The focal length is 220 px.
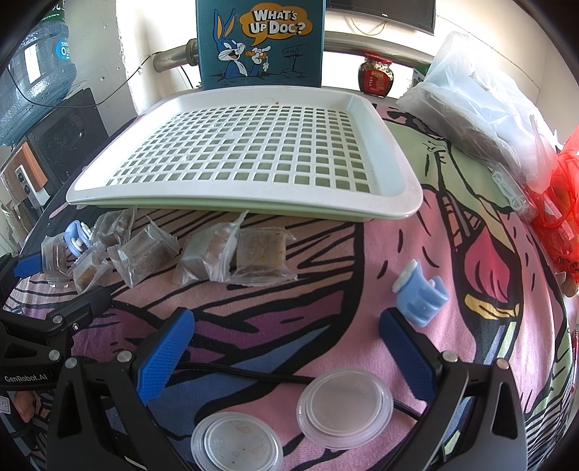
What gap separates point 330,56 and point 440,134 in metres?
0.360

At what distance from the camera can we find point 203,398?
0.278 ft

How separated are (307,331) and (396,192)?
4.10 inches

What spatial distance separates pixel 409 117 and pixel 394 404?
1.313ft

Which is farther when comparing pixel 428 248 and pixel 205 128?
pixel 205 128

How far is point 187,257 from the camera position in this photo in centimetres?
11.3

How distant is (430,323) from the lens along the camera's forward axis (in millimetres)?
105

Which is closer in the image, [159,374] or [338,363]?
[159,374]

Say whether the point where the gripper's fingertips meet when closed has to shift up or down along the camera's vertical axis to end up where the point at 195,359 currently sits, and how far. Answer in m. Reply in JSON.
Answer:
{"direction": "down", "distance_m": 0.023}

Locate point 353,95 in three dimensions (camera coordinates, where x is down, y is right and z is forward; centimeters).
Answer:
(-20.9, 9.3, 25.0)

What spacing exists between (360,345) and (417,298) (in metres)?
0.038

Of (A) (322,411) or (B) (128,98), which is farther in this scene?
(B) (128,98)

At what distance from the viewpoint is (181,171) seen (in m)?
0.173

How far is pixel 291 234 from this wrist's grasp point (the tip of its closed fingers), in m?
0.046

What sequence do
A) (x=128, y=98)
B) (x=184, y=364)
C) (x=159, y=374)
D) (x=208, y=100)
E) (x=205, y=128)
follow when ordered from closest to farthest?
(x=159, y=374), (x=184, y=364), (x=205, y=128), (x=208, y=100), (x=128, y=98)

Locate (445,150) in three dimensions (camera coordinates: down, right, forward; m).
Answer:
(-0.130, 0.219, 0.230)

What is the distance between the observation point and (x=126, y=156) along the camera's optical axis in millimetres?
206

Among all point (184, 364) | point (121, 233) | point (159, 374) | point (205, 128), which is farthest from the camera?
point (205, 128)

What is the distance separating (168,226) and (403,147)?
0.867 feet

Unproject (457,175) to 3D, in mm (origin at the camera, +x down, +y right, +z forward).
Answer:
(-83, 204, 198)

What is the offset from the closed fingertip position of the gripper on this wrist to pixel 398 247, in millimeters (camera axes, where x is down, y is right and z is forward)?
(-35, 76, 10)

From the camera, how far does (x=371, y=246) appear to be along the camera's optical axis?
0.458 feet

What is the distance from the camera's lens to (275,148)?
0.193 m

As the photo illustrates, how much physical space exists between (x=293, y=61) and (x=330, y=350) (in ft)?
1.532

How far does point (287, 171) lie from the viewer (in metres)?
0.166

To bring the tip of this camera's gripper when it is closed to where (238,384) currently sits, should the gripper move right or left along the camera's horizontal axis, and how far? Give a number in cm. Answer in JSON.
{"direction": "left", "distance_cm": 2.4}

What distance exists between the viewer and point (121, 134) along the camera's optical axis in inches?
7.86
